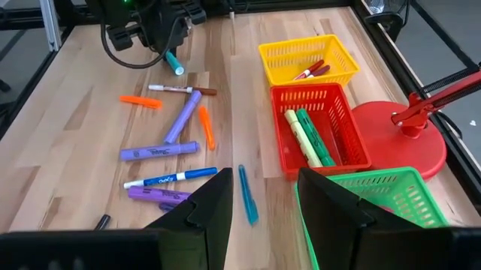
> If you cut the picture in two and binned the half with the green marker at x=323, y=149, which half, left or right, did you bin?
right
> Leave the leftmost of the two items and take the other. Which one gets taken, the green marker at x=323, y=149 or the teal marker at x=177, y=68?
the green marker
